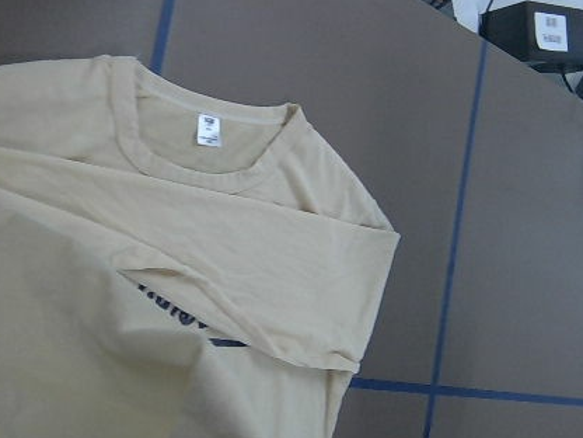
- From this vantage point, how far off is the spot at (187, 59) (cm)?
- around 51.6 cm
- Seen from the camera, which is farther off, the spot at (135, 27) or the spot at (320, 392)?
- the spot at (320, 392)
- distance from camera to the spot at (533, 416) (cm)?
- around 84.5 cm
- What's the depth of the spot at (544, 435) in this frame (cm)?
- around 86.2 cm
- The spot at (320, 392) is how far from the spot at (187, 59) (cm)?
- around 31.8 cm
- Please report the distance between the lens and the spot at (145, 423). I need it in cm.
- around 22.0 cm
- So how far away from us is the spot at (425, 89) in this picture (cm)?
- around 70.8 cm
